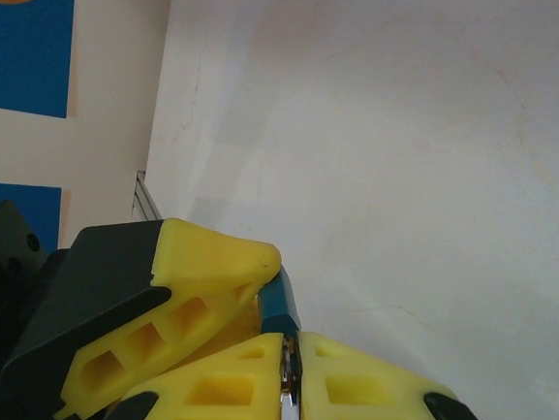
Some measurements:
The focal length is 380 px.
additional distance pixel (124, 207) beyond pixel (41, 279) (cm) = 62
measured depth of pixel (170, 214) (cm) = 53
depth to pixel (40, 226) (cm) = 68
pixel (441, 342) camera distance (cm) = 16
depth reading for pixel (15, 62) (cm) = 57
